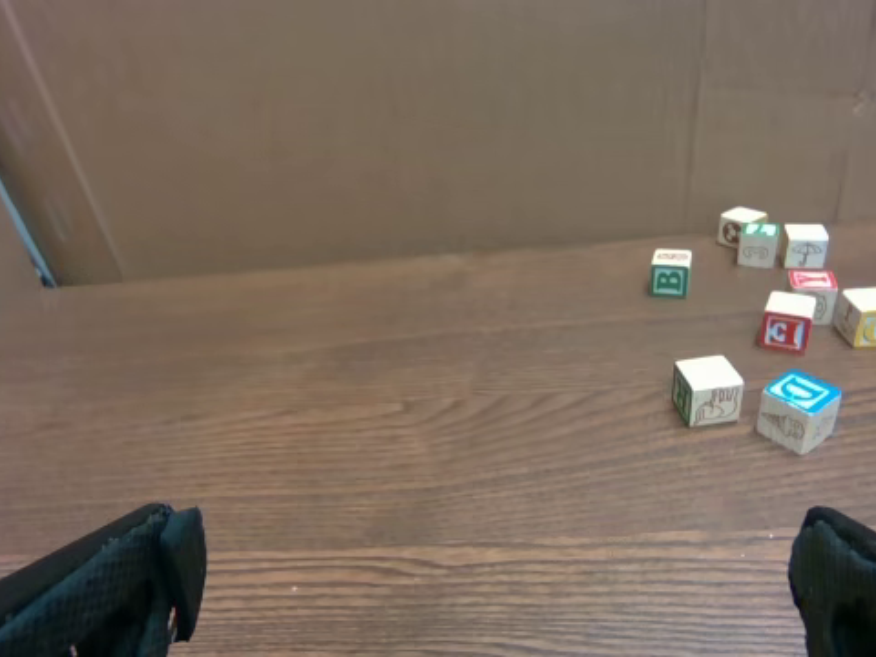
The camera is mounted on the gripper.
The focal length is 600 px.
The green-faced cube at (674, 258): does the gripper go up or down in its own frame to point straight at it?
down
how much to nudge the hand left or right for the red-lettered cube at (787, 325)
right: 21.3 cm
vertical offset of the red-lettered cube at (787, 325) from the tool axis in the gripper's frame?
down: 10.2 cm
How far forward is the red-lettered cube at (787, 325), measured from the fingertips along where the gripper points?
roughly 29.3 cm
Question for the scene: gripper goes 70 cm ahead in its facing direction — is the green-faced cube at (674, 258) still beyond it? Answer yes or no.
no
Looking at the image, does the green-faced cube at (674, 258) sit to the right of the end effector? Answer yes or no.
yes
